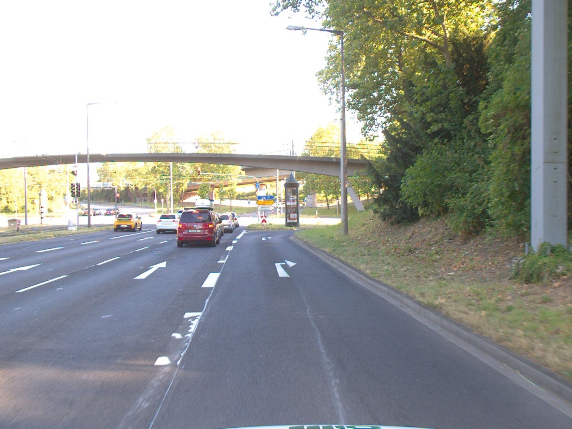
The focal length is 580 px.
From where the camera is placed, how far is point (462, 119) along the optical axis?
2039 cm

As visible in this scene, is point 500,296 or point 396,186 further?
point 396,186

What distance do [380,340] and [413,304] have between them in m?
2.39

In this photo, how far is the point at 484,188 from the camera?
15.4m

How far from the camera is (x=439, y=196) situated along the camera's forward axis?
2031 cm

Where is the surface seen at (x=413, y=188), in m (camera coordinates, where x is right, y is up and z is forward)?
(4.35, 0.85, 19.57)

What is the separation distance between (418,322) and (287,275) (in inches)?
260

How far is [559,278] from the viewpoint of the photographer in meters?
9.12

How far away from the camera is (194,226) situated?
25.8 meters

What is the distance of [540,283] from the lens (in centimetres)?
932

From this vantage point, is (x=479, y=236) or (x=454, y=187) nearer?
(x=479, y=236)

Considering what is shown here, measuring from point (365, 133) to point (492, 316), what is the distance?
2598cm

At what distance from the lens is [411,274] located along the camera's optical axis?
1243 cm

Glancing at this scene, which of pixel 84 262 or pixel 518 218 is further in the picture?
pixel 84 262

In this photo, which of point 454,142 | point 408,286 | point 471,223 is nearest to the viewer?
point 408,286

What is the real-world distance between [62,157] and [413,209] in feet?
133

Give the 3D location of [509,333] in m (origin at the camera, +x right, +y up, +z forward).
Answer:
(2.50, -1.27, 6.39)

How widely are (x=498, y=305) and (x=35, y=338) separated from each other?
6.11m

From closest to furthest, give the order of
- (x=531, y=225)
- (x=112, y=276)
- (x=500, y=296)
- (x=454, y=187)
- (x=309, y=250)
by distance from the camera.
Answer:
(x=500, y=296)
(x=531, y=225)
(x=112, y=276)
(x=454, y=187)
(x=309, y=250)

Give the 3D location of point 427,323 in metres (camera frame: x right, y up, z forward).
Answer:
(1.99, -1.46, 8.08)

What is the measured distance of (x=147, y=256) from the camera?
20.8 metres

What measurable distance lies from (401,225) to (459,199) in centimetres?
829

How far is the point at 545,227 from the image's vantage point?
9.73 meters
